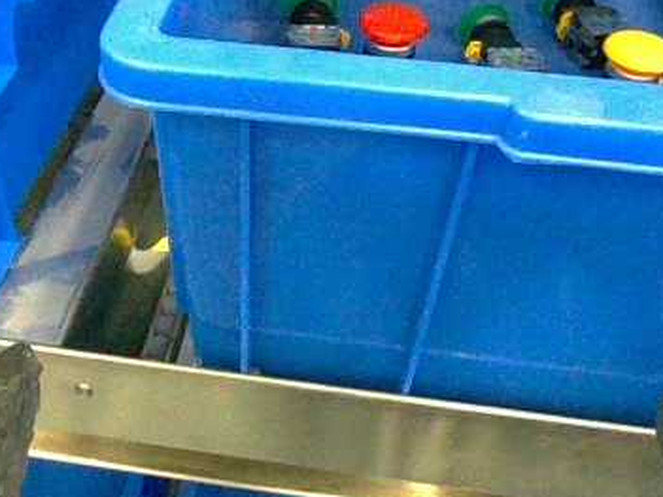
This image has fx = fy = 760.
1. For someone standing across from the camera and looking straight back at it, is the yellow button @ (641,51) to the left or right of the red button @ (393,23)?
A. left
B. right
A.
2. If the robot clears objects from right to left in the image, which does it pick first, the red button @ (393,23) or the yellow button @ (641,51)?
A. the red button
B. the yellow button
B.
